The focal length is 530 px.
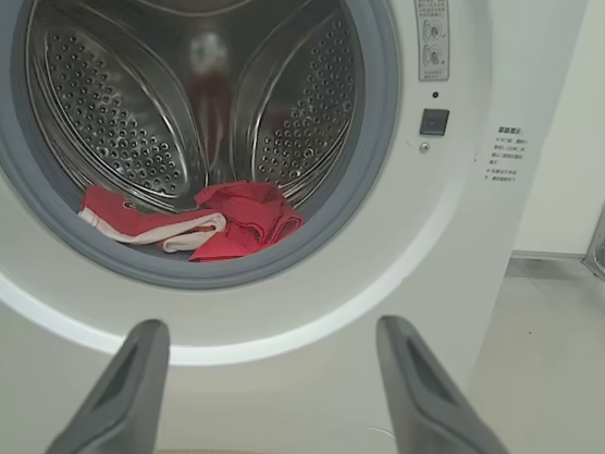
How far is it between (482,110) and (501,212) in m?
0.090

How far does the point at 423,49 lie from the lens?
1.374 ft

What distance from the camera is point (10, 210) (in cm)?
42.4

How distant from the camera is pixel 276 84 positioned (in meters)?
0.748

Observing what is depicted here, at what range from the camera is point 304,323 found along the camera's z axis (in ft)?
1.630

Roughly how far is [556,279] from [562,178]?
0.808 feet

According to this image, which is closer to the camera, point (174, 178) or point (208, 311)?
point (208, 311)

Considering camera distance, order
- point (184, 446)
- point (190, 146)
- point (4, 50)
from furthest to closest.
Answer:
point (190, 146)
point (184, 446)
point (4, 50)

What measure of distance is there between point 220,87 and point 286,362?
0.397 metres

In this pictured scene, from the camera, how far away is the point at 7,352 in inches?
18.23

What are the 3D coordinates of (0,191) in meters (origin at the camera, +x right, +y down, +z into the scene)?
(-0.244, -0.029, 0.417)

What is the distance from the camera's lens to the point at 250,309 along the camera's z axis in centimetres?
49.1

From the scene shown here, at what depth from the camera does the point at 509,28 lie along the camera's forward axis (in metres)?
0.406

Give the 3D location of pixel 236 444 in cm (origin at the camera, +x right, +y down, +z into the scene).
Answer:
(-7.1, 24.0, 56.3)

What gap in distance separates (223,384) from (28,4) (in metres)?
0.367

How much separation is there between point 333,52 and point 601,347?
77.5 centimetres

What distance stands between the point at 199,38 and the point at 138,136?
0.519 ft

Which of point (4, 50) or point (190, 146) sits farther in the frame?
point (190, 146)

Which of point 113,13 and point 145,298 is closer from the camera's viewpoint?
point 145,298

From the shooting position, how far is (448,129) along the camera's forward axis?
44.4 centimetres

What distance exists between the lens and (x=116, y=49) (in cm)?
69.9

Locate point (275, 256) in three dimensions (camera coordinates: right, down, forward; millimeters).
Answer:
(-23, 27, 476)

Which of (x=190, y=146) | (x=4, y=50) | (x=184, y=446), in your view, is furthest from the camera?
(x=190, y=146)
